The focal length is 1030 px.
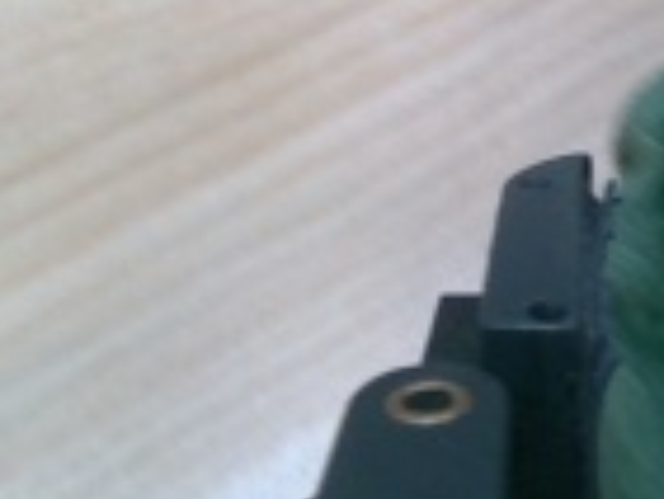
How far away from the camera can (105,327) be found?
0.205 m

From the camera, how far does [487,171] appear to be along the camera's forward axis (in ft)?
0.705

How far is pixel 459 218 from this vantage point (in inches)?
8.27

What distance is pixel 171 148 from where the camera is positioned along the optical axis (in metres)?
0.222

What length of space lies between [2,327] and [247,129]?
5.9cm

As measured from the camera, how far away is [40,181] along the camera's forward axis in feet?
0.722

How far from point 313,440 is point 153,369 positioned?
0.106ft

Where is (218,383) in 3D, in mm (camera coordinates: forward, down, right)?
(198, 24, -19)

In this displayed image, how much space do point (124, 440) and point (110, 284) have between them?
0.101 feet

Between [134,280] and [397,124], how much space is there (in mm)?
61

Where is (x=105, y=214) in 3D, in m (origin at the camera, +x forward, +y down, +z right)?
(0.216, -0.007, -0.043)

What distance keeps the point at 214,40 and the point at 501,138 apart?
0.067 m

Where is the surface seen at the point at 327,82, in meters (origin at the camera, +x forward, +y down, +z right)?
(0.228, -0.037, 0.000)

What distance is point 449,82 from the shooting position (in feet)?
0.742

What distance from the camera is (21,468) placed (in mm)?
194

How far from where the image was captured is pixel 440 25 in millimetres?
234

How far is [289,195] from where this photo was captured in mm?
215

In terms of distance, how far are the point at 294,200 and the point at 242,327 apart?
2.9cm
